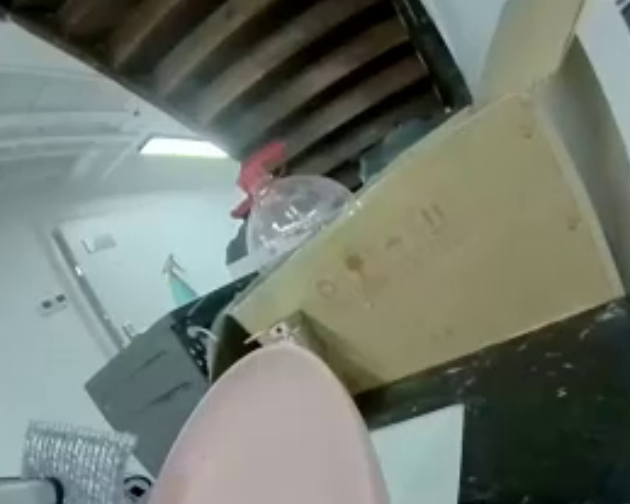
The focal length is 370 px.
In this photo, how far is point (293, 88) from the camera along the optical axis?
2.215m

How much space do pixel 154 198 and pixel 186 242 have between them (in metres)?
0.507

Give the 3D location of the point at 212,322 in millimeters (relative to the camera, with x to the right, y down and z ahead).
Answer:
(-263, 169, 939)

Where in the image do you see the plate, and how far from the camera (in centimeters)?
(263, 488), 16.2 centimeters

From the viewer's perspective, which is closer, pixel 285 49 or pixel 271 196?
pixel 271 196

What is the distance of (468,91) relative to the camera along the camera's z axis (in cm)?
227.6

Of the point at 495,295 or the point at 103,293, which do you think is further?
the point at 103,293

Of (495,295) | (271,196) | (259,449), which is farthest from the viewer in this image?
(271,196)

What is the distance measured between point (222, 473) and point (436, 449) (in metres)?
0.228

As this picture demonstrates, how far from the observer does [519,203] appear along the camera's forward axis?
0.406m

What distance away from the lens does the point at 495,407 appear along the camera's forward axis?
32.4cm

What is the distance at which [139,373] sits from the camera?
94.5 cm

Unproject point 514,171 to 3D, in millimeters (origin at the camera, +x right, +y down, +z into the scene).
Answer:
(223, -105, 399)

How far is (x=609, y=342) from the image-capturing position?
1.028ft

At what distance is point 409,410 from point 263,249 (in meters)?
0.436

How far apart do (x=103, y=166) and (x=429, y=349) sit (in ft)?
10.776

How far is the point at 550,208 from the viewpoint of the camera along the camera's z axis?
1.292ft

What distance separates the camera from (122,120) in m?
2.721
